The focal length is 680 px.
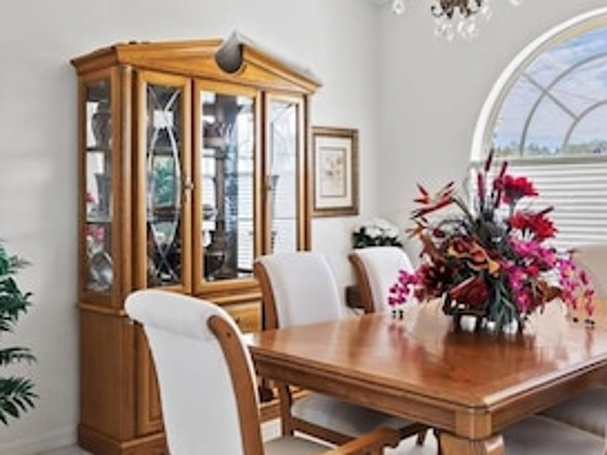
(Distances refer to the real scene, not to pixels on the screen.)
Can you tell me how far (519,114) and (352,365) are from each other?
308 centimetres

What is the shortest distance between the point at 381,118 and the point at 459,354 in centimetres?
323

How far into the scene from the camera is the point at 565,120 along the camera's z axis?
4349mm

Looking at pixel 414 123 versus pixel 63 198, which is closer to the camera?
pixel 63 198

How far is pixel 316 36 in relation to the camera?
472 cm

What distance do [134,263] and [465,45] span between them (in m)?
2.74

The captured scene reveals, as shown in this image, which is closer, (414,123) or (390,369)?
(390,369)

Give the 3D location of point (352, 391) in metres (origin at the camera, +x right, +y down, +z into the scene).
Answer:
(0.14, 0.47, 1.99)

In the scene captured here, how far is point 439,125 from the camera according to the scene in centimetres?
482

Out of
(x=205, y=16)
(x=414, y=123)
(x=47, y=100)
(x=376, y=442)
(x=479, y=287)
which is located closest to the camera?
(x=376, y=442)

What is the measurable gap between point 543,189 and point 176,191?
239 centimetres

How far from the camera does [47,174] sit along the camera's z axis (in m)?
3.37

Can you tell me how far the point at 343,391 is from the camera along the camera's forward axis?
202cm

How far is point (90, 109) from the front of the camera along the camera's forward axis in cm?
341

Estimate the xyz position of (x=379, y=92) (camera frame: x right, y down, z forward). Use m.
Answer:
(0.57, -1.04, 5.18)

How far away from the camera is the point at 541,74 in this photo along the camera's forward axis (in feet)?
14.6

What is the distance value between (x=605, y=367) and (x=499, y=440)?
60 centimetres

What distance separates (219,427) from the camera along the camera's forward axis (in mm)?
1700

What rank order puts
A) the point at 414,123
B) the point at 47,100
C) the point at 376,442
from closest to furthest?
1. the point at 376,442
2. the point at 47,100
3. the point at 414,123

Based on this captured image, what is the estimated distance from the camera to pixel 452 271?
2.40 metres

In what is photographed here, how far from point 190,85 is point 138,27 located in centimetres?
55

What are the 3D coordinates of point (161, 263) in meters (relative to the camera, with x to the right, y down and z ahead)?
(-0.72, 0.18, 3.42)
